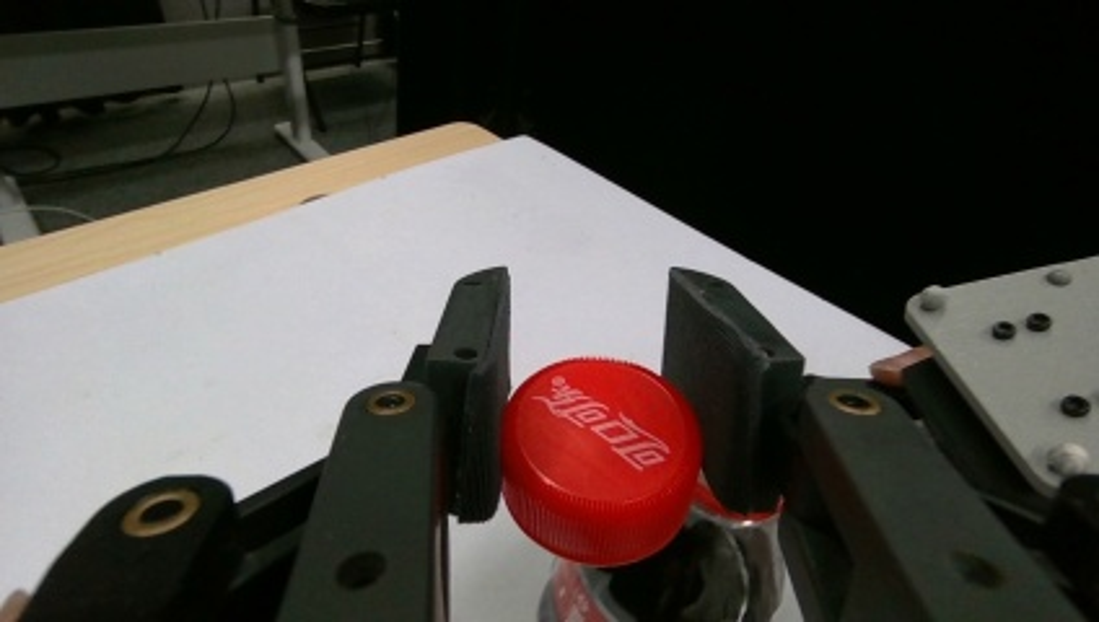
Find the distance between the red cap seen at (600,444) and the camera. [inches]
3.2 inches
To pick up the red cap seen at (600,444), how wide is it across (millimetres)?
28 millimetres
